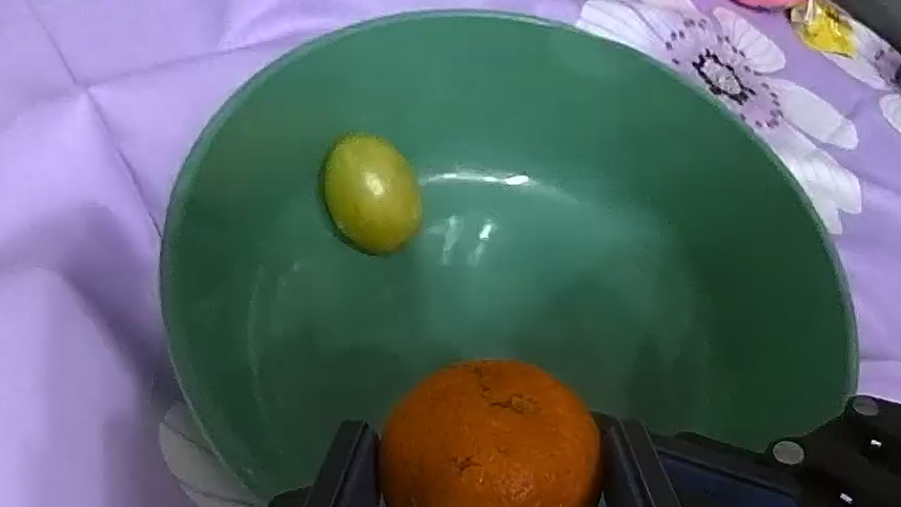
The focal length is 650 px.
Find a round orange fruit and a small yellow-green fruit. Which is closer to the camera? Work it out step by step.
Round orange fruit: pixel (491, 464), depth ≈ 10.1 cm
Small yellow-green fruit: pixel (373, 194), depth ≈ 22.4 cm
Depths: 10.1 < 22.4
Answer: round orange fruit
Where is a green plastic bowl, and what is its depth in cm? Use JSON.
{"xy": [712, 138], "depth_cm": 22.9}
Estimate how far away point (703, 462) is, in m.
0.119
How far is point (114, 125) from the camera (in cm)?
23.3
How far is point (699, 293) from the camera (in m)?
0.250
